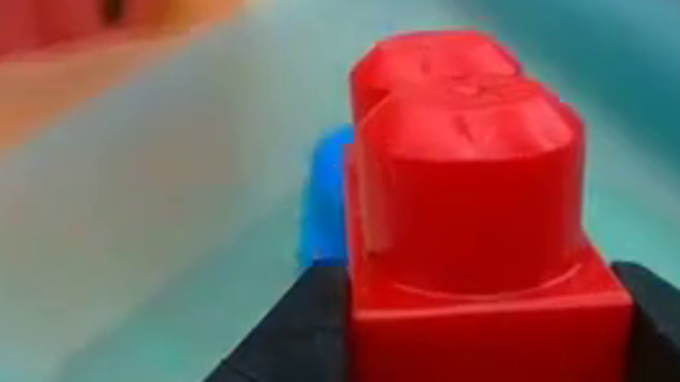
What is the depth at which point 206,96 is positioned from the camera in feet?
0.689

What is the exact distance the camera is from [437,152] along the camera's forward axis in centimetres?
8.9

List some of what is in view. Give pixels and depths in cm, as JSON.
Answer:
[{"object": "red two-stud brick", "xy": [470, 257], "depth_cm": 9.1}]

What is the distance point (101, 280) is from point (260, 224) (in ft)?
0.155

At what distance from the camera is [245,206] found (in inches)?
9.63

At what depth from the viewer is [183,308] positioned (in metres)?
0.228

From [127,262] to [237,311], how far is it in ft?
0.104

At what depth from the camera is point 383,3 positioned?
0.243 metres

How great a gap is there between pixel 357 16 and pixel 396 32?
0.022 m

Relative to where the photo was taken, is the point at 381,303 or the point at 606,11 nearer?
the point at 381,303

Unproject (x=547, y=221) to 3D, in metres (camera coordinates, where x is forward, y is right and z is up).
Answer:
(0.091, 0.023, -0.003)

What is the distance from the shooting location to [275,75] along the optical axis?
22.5cm

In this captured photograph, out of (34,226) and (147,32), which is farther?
(147,32)

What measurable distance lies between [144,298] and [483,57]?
0.468ft

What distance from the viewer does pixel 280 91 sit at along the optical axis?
0.230m

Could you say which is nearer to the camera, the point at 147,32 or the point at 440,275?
the point at 440,275

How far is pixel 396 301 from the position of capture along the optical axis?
0.091 metres

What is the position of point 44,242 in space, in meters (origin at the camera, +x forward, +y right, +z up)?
(0.199, -0.068, -0.012)
